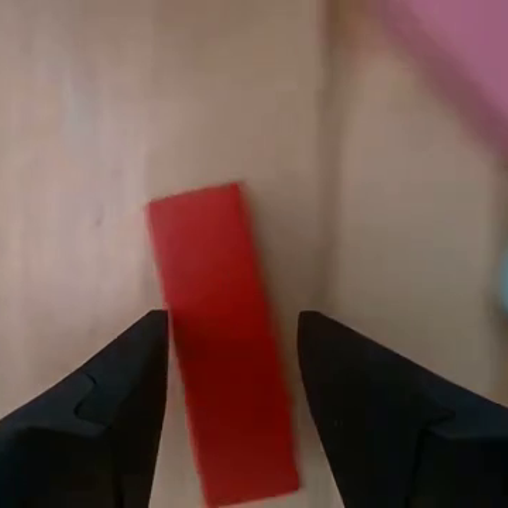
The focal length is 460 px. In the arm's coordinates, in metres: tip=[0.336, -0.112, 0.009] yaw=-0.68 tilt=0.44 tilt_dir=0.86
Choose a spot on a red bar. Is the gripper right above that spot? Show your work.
Red bar: pixel (223, 336)
Where the gripper would land: (230, 338)
Offset right in the picture ≈ -0.002 m
Offset up in the picture ≈ 0.001 m
Picture right, in the arm's axes = (cos(yaw), sin(yaw)) = (cos(-0.68), sin(-0.68)) = (0.778, -0.629)
Picture up, in the arm's axes = (-sin(yaw), cos(yaw)) = (0.629, 0.778)
Move = offset right * picture right + offset up * picture up = -0.002 * (0.778, -0.629) + 0.001 * (0.629, 0.778) = (-0.001, 0.002) m
Goal = tip + move = (0.336, -0.112) + (-0.001, 0.002) = (0.335, -0.110) m
Distance to move = sqrt((-0.001)^2 + 0.002^2) = 0.002 m
Lined up (within 0.02 m)? 0.002 < 0.02, so yes
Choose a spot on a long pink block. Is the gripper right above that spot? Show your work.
Long pink block: pixel (503, 57)
Where the gripper would land: (230, 338)
Offset right in the picture ≈ 0.067 m
Offset up in the picture ≈ 0.068 m
Picture right, in the arm's axes = (cos(yaw), sin(yaw)) = (cos(-0.68), sin(-0.68)) = (0.778, -0.629)
Picture up, in the arm's axes = (-sin(yaw), cos(yaw)) = (0.629, 0.778)
Move = offset right * picture right + offset up * picture up = 0.067 * (0.778, -0.629) + 0.068 * (0.629, 0.778) = (0.095, 0.011) m
Goal = tip + move = (0.336, -0.112) + (0.095, 0.011) = (0.431, -0.101) m
Distance to move = sqrt(0.095^2 + 0.011^2) = 0.096 m
Lined up (within 0.02 m)? 0.096 >= 0.02, so no
